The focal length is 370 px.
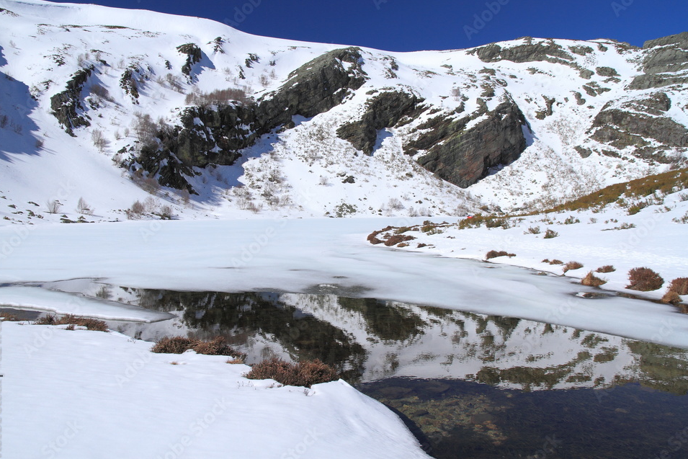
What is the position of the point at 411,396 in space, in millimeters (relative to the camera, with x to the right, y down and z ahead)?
(907, 2243, 5017)

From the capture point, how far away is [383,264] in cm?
1575

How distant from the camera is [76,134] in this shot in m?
47.4

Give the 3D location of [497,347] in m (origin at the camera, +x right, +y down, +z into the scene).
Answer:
(2.74, 2.11, 6.70)

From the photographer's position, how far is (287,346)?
6680 millimetres

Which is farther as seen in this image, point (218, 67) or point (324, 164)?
point (218, 67)

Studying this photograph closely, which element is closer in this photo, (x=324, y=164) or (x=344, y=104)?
(x=324, y=164)

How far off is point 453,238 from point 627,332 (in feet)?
46.9

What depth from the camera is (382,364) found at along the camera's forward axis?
6.04 meters

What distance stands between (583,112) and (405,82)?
37.0 m

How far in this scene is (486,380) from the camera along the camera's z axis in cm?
544

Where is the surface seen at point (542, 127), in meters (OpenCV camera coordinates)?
(40.60, -20.77, 76.51)

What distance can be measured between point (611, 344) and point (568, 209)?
18.7m

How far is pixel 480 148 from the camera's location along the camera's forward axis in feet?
220

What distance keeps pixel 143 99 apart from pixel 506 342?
216ft

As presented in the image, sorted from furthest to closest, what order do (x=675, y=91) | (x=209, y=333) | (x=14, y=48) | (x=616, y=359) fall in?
(x=675, y=91)
(x=14, y=48)
(x=209, y=333)
(x=616, y=359)

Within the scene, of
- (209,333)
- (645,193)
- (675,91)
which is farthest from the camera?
(675,91)

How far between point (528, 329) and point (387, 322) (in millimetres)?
2863

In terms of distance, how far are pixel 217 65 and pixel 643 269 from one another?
3263 inches

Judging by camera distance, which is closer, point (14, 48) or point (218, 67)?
point (14, 48)

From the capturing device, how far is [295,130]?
227 ft

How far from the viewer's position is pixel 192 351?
6160mm

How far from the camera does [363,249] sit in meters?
21.1
